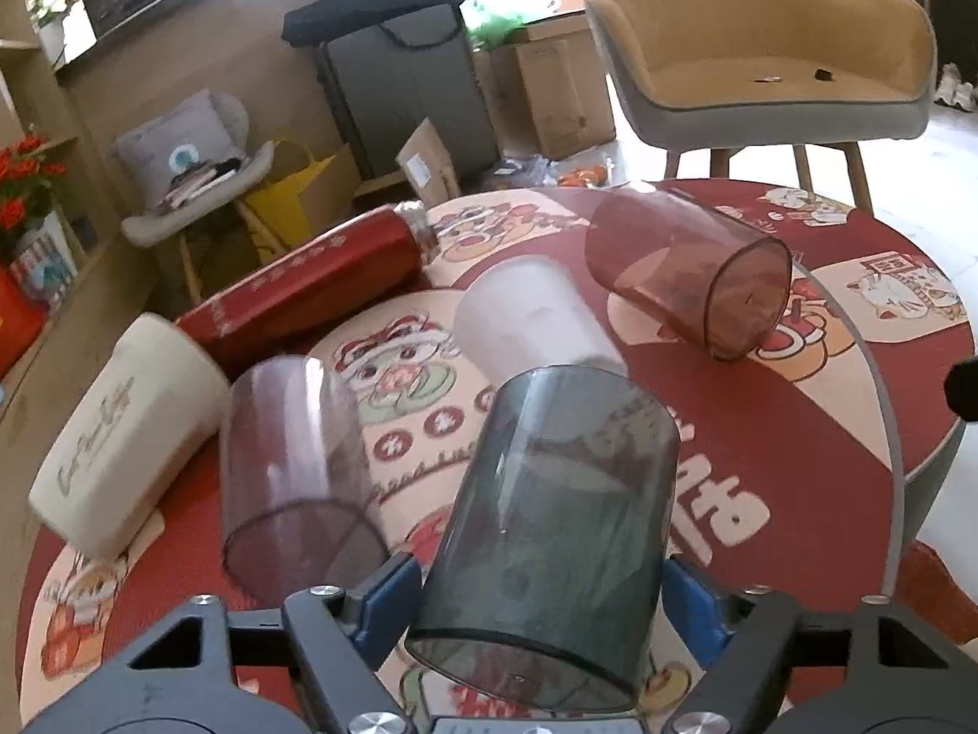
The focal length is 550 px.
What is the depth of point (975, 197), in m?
1.274
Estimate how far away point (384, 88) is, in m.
1.353
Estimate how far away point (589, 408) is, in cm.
14.1
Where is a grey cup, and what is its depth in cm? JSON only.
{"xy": [548, 532], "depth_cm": 12.6}
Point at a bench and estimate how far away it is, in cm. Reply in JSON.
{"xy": [806, 451], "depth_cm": 21.1}
